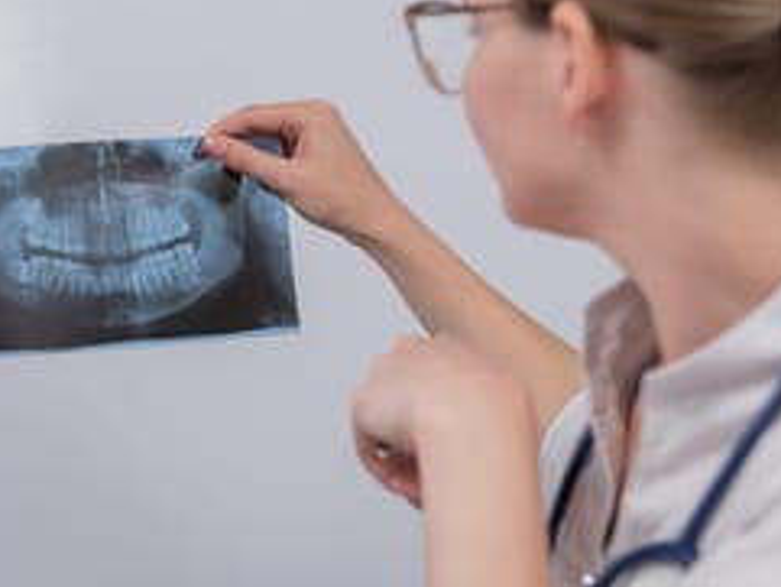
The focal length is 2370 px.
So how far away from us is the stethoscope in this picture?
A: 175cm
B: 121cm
B
